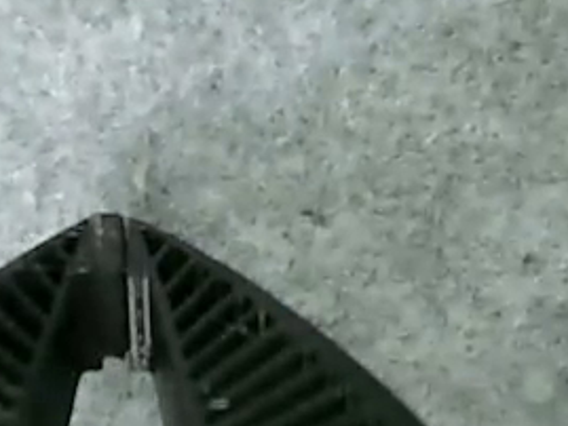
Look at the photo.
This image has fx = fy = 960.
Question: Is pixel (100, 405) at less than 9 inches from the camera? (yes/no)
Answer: yes

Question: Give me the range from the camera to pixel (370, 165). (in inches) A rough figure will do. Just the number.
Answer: 5

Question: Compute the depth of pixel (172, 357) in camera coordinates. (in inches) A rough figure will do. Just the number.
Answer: 4

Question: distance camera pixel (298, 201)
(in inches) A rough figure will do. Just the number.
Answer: 5

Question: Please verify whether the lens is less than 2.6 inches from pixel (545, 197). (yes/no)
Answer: no

